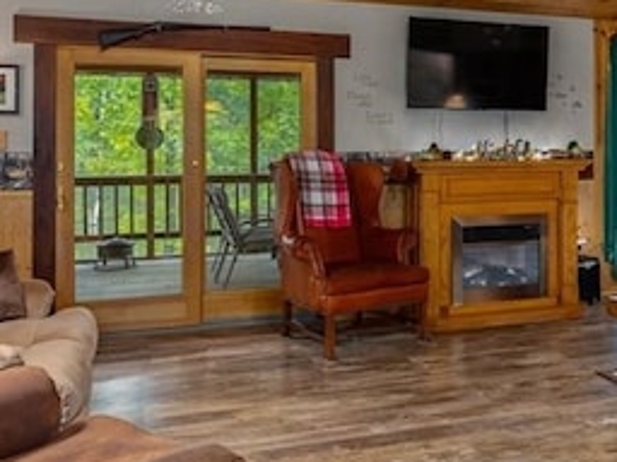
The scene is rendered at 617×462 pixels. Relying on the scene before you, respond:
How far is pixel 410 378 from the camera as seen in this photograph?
4439 millimetres

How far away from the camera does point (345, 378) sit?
450 cm

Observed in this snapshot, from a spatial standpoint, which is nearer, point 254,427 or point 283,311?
point 254,427

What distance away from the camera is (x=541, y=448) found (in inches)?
131

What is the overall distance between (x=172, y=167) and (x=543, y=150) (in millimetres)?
2812

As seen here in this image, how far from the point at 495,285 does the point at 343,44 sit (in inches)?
80.3

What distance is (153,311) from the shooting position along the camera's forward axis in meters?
5.79

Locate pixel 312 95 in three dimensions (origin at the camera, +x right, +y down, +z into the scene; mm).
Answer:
(37, -976, 5789)

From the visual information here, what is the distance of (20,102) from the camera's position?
5453 mm

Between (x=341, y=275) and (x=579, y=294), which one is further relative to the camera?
(x=579, y=294)

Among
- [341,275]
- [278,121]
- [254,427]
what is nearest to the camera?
[254,427]

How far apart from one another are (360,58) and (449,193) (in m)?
1.20

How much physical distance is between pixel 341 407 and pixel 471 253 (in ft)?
6.54

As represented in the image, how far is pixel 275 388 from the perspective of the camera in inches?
173

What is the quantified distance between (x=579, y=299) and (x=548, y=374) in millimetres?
1728

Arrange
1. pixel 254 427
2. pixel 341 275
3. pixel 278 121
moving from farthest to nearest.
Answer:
1. pixel 278 121
2. pixel 341 275
3. pixel 254 427

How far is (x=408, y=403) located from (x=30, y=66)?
3.24 m

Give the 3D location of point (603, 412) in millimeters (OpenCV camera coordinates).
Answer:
(1378, 854, 3689)

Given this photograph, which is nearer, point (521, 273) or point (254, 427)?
point (254, 427)

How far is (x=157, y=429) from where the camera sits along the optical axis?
3.88 m

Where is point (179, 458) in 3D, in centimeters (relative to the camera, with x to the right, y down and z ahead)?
(-22, 40, 158)

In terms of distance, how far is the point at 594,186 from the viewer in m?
6.39

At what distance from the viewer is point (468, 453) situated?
332 cm
